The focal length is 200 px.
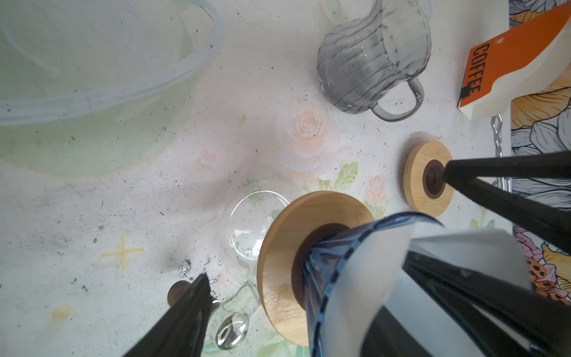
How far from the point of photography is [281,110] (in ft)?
0.837

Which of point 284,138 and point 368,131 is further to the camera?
point 368,131

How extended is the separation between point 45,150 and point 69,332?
0.154 m

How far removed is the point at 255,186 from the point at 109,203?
0.144 meters

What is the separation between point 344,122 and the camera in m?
0.294

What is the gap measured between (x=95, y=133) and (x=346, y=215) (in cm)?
23.1

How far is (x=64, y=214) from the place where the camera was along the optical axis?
179mm

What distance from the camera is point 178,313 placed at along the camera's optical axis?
0.070 metres

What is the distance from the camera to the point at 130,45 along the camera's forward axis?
19.4cm

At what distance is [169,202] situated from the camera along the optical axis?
210 mm

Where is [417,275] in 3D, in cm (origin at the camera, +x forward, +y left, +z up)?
(9.7, -6.7, -4.7)

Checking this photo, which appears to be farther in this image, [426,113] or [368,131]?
[426,113]

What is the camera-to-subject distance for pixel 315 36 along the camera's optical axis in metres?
0.272

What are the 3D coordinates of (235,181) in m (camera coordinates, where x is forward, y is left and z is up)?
(0.236, 0.050, -0.011)

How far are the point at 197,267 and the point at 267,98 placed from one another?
200 mm

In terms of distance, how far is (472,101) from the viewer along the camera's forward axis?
376 millimetres

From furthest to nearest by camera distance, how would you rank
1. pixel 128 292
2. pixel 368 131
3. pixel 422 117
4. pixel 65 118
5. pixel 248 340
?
1. pixel 422 117
2. pixel 368 131
3. pixel 248 340
4. pixel 128 292
5. pixel 65 118
